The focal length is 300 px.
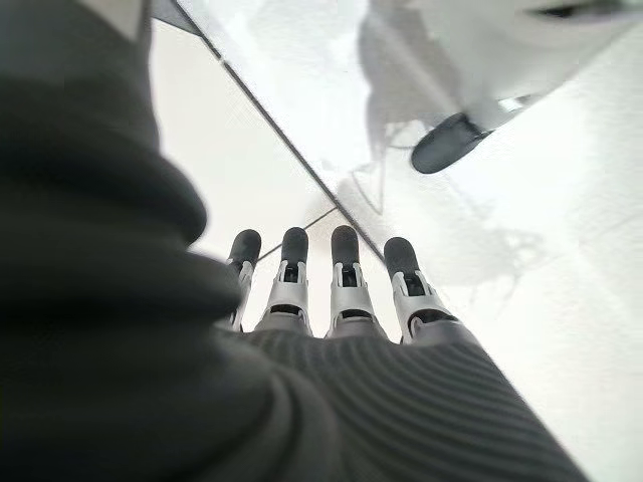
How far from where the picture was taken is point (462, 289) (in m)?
0.566

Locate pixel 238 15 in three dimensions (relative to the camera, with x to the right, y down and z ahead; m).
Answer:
(-0.119, -0.462, 0.606)

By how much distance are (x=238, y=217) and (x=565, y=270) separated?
0.534m

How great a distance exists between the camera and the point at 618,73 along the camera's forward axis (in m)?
0.401

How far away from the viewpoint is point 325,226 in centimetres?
47.1

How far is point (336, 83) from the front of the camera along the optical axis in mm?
576

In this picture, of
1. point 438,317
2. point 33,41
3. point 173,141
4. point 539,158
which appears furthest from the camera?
point 539,158

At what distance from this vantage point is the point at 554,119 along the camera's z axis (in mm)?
453

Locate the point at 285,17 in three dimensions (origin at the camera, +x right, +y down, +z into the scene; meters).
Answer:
(-0.022, -0.437, 0.579)

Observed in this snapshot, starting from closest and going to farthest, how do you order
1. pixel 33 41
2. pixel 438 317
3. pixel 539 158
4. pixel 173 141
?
pixel 33 41, pixel 438 317, pixel 173 141, pixel 539 158

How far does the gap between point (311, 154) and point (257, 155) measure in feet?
0.595

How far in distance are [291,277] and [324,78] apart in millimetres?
579

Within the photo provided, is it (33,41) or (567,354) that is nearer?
(33,41)

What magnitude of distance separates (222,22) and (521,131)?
0.596m

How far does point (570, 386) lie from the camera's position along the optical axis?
0.521 metres

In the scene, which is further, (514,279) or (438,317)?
(514,279)

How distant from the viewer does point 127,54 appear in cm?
7.5

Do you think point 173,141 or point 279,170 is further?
point 279,170

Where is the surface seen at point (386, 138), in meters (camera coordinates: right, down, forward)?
(0.166, -0.196, 0.560)

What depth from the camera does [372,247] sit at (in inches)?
22.24

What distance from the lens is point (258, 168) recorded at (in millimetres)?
443

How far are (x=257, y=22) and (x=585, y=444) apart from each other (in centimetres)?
100.9

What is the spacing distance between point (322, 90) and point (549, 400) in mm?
715
